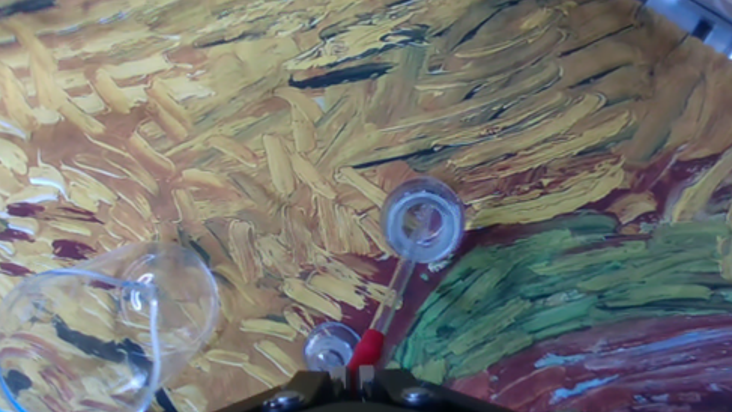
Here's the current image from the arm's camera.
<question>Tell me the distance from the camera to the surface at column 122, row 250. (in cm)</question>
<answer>43.3 centimeters or so.</answer>
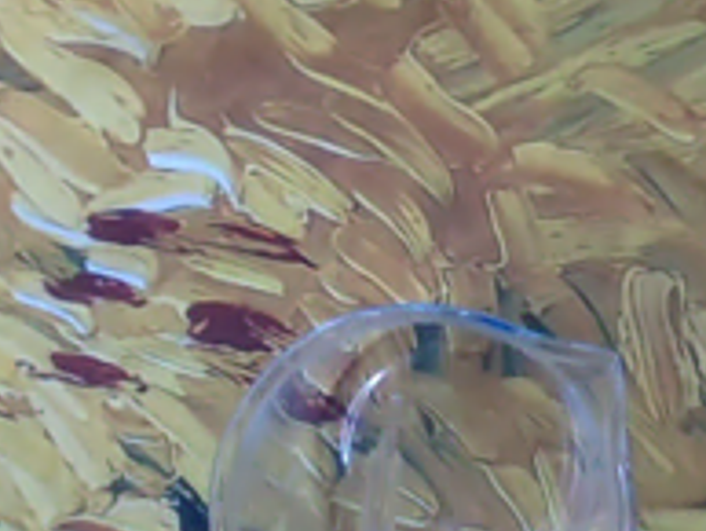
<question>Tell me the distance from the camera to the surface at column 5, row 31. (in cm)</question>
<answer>44.9 centimeters or so.</answer>
